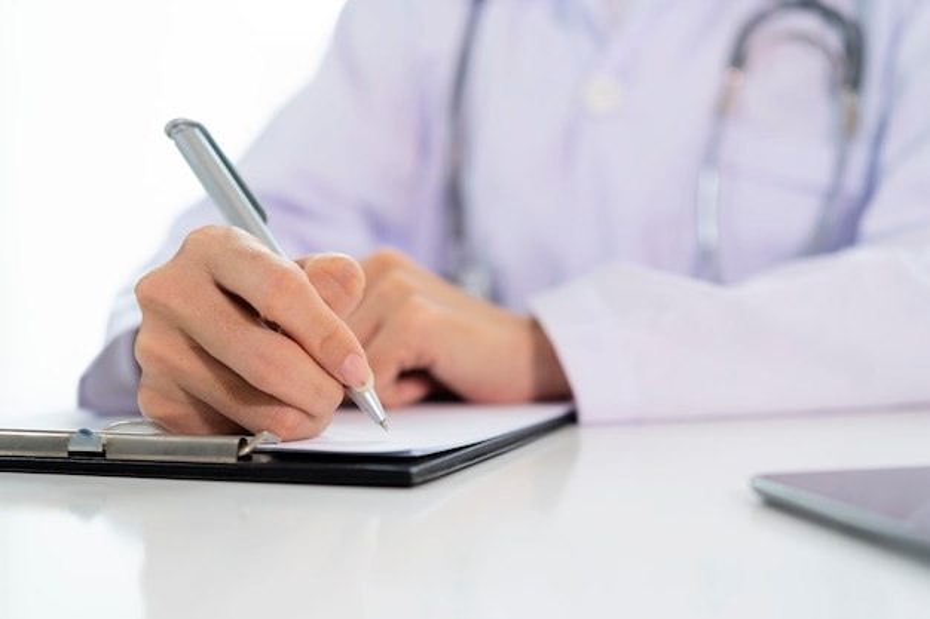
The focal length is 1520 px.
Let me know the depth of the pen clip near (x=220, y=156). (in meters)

Maybe 0.524 m.

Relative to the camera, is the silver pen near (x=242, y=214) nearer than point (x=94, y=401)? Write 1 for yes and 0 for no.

1

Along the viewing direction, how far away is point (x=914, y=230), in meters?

Close to 0.759 m.

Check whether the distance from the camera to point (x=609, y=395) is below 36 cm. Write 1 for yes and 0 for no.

0

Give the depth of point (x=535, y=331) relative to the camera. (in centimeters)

Estimated at 66.1 cm.

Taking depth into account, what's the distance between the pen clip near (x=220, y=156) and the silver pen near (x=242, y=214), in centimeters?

Estimated: 2.1 cm.

